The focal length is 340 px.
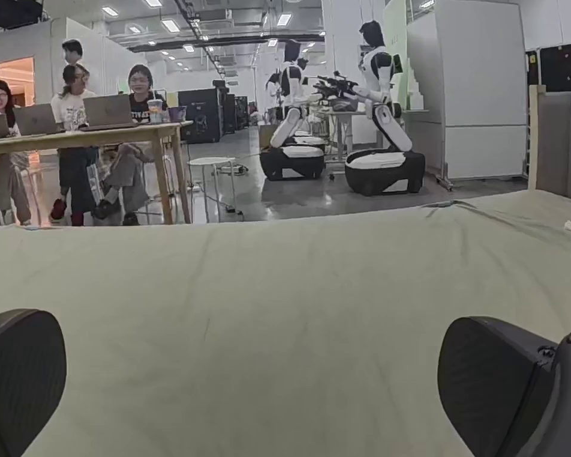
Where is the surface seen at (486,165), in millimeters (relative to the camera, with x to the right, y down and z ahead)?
(1965, -516, 2936)

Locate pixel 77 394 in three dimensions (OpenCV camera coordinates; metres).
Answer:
(-0.238, 0.215, 0.337)

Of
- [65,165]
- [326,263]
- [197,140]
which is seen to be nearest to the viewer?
[326,263]

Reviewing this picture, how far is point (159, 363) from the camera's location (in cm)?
41.4

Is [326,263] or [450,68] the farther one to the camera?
[450,68]

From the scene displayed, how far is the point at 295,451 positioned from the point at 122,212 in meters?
2.374

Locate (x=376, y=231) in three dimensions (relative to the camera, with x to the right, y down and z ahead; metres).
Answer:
(0.233, 0.013, 0.859)

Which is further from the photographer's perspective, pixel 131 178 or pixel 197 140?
pixel 197 140

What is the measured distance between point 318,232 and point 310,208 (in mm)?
1826

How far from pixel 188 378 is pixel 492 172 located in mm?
3408

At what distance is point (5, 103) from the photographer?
6.528 feet

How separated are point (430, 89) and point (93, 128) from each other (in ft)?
9.810

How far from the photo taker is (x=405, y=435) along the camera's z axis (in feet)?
0.990

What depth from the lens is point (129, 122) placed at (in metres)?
1.830

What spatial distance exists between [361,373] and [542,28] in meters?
8.046

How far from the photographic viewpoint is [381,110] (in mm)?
2791

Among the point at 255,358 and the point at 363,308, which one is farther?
the point at 363,308

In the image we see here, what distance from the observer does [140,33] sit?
7.063 m

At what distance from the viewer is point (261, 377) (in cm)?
40.0

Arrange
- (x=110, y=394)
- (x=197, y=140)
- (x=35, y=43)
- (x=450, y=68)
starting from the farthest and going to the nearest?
(x=197, y=140)
(x=35, y=43)
(x=450, y=68)
(x=110, y=394)

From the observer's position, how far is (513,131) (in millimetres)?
2799

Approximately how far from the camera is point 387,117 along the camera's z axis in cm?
281.6

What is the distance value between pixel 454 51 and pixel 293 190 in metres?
2.014
